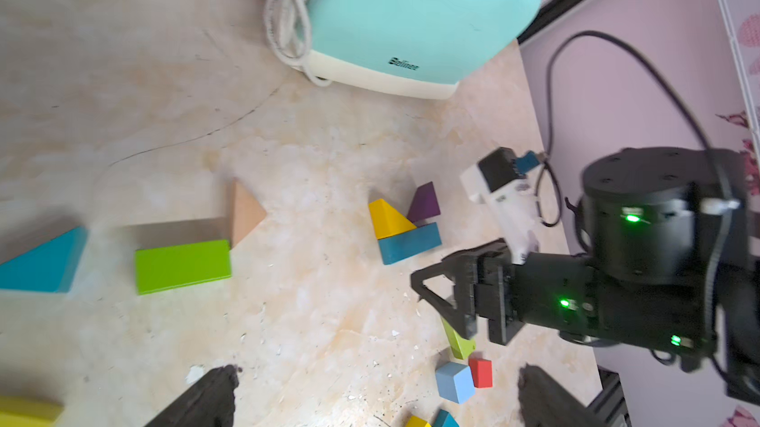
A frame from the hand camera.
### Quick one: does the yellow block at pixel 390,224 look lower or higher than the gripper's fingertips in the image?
higher

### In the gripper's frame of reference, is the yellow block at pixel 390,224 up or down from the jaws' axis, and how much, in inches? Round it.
down 3 inches

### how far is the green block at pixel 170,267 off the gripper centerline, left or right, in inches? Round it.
left 6 inches

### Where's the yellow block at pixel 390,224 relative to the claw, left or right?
right

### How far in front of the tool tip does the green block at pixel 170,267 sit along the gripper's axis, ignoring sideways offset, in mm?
approx. 115 millimetres

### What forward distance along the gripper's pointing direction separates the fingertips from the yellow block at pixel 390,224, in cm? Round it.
approx. 24 centimetres

